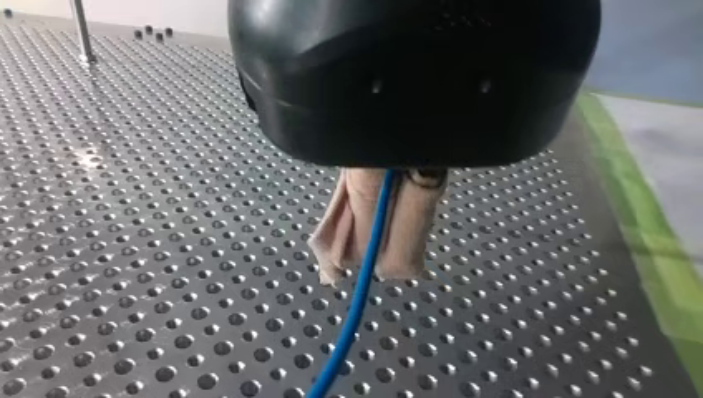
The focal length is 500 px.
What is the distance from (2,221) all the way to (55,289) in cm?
8.6

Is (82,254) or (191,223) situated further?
(191,223)

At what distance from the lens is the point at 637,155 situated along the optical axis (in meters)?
0.489

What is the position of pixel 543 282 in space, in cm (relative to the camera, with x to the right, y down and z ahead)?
(11.5, 4.2, 31.3)

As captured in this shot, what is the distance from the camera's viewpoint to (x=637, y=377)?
9.96 inches

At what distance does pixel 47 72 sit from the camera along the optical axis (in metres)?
0.543

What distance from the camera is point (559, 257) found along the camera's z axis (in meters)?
0.335

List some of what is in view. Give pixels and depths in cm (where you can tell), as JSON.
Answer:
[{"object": "blue cable", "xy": [360, 291]}, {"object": "perforated table", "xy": [164, 249], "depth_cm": 30.8}]

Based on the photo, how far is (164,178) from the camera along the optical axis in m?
0.378

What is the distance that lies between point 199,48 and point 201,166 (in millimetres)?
325

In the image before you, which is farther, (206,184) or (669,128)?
(669,128)

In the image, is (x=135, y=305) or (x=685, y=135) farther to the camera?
(x=685, y=135)

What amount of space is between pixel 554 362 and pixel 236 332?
16.3cm

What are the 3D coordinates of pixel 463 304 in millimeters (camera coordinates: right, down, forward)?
(62, 52, 293)

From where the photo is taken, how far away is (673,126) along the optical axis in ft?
1.862

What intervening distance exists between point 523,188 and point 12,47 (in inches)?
24.23

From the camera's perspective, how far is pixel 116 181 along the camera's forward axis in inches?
14.53

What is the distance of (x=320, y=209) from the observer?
0.359m
